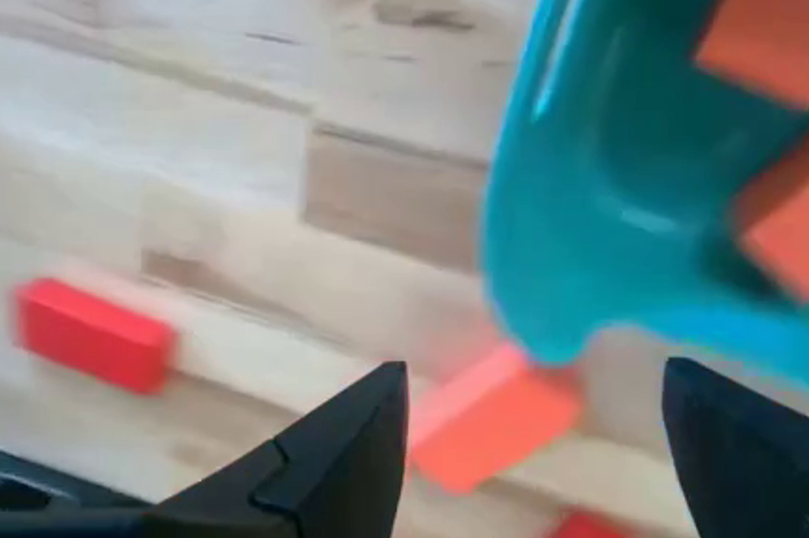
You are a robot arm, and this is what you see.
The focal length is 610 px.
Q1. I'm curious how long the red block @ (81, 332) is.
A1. 2.5 in

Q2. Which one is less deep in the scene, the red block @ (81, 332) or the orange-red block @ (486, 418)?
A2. the orange-red block

